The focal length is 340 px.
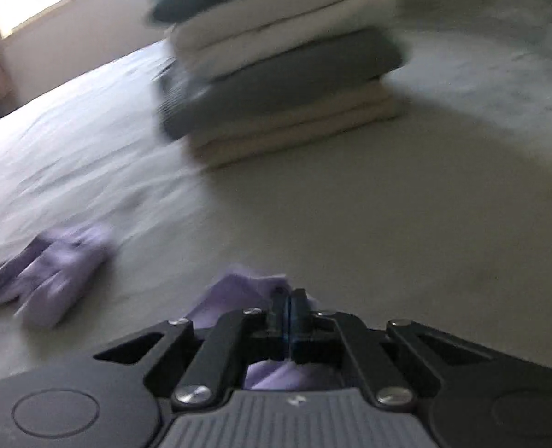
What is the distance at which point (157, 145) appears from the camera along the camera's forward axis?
0.352m

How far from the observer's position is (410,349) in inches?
2.84

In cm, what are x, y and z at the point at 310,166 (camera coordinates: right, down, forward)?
(2.6, -4.3, 25.5)

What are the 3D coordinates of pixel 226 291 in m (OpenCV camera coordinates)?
(-0.023, 0.032, 0.158)

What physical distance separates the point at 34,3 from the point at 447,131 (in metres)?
2.821

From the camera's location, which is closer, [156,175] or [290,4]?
[290,4]

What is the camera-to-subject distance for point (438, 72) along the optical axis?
1.082 feet

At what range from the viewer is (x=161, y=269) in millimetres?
206

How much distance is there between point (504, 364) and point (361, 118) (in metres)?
0.246

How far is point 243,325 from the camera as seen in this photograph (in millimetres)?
86

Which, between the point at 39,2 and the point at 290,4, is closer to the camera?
the point at 290,4

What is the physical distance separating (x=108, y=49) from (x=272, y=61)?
2.321 m

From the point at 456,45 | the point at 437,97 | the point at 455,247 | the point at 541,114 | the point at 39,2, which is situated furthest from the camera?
the point at 39,2

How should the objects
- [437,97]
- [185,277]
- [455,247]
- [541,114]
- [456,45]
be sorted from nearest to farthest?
[455,247]
[185,277]
[541,114]
[437,97]
[456,45]

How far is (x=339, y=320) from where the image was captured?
0.095 metres

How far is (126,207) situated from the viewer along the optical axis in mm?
272

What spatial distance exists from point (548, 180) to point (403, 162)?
4.27 inches

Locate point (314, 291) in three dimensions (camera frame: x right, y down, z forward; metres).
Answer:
(0.019, 0.034, 0.169)

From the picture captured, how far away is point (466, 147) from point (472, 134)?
0.068ft

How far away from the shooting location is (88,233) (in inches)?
9.08

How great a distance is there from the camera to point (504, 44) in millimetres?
333

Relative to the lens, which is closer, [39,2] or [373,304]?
[373,304]

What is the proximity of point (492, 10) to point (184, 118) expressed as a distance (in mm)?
473
